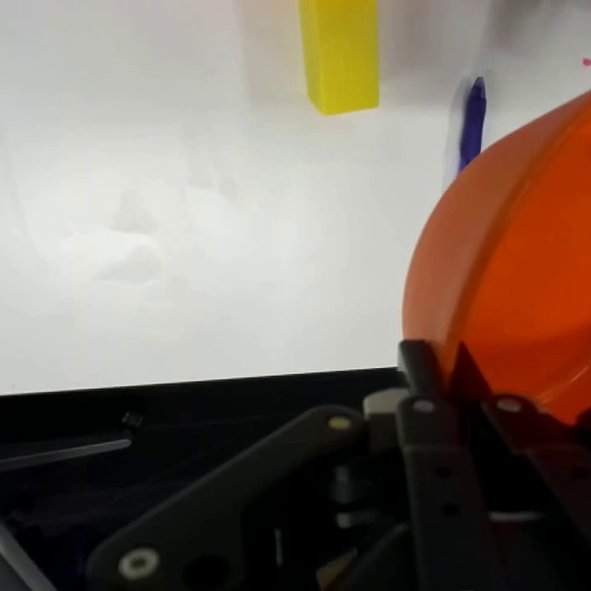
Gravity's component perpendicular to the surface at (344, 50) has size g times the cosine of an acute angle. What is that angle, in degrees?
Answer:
4°
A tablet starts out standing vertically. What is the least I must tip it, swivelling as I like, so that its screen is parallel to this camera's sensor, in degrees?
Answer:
52°
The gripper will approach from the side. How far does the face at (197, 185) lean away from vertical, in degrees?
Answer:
90°
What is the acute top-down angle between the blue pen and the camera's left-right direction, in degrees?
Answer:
89°
